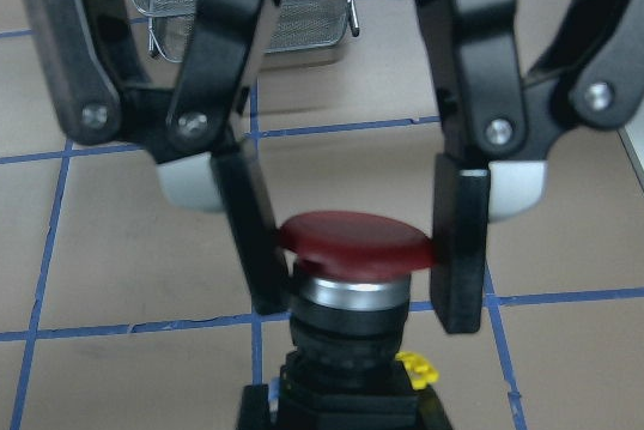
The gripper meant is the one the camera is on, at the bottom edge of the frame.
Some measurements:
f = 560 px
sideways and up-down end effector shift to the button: right by 2 mm / up by 55 mm
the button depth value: 129 mm
